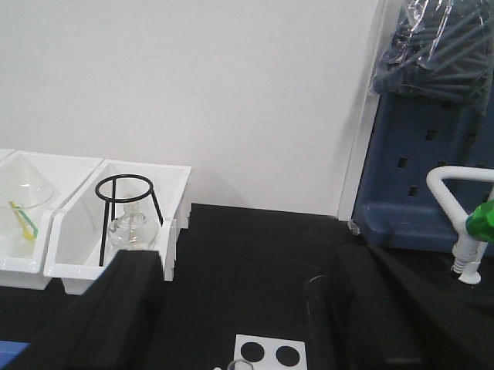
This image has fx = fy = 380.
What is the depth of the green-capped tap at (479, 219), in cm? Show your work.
Real size ≈ 3.6 cm
Endpoints: (479, 205), (479, 240)
Apparent size = 240 - 205 = 35 px
Distance from the camera = focal length * real size / apparent size = 380 * 3.6 / 35 = 39.1 cm
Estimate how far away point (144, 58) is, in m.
0.658
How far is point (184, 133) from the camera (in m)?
0.715
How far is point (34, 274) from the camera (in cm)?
52.6
